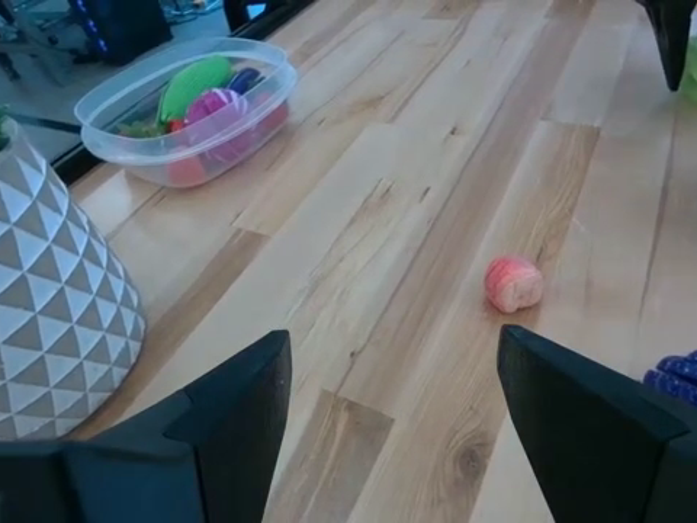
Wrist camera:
[request] So how far away from us is the surface at (x=292, y=98) in this picture? Use millimeters.
[reply] 459mm
[request] Tell me how far into the scene the surface at (x=29, y=410) sits, measured from the camera. Use millimeters.
[reply] 215mm
[request] I want to know how far the surface at (x=99, y=37) is from the camera. Use millimeters.
[reply] 2915mm
[request] What is the Euclidean distance between the surface at (x=99, y=37) and the surface at (x=305, y=207)? Use millimeters.
[reply] 3285mm
[request] what is distance of the surface at (x=263, y=186) to the camera
Use millimeters.
[reply] 364mm
[request] Need depth of the surface at (x=389, y=51) from the camera. Use millimeters.
[reply] 493mm
